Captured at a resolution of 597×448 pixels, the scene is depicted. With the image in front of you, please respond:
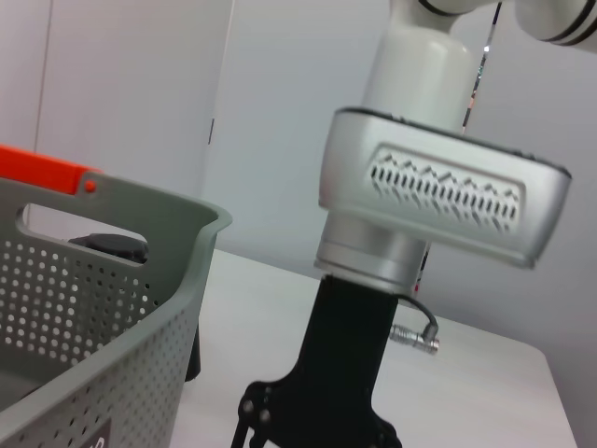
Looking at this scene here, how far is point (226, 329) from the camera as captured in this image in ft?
2.127

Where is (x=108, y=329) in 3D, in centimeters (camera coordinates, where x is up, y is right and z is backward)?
(-8.0, -14.3, -44.6)

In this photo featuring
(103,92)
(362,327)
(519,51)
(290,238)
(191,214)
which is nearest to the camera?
(362,327)

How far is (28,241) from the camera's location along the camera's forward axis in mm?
450

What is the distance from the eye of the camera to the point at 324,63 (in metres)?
0.872

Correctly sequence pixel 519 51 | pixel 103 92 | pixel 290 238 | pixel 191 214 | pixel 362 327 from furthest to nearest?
pixel 290 238, pixel 519 51, pixel 103 92, pixel 191 214, pixel 362 327

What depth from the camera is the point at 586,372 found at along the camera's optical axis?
2.776ft

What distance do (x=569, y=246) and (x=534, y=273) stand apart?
0.203ft

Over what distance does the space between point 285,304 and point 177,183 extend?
0.887ft

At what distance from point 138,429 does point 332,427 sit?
0.110 meters

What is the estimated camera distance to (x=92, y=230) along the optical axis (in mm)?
703

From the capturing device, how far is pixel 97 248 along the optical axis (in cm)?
47.9

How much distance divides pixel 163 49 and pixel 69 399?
2.010 ft

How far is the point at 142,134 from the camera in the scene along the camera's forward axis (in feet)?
2.494

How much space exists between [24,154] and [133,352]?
23.3 cm

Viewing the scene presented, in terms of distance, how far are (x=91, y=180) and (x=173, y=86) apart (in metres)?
0.406

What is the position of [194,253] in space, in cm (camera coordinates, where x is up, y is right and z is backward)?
(-1.5, -5.7, -33.4)

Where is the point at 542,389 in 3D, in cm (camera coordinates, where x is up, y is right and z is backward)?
(-19.5, 30.1, -69.0)

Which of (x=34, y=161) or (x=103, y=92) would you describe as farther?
(x=103, y=92)

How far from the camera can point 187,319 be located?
0.362 m

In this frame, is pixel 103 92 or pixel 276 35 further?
pixel 276 35

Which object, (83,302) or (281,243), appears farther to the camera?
(281,243)

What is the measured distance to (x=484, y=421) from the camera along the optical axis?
1.916 feet
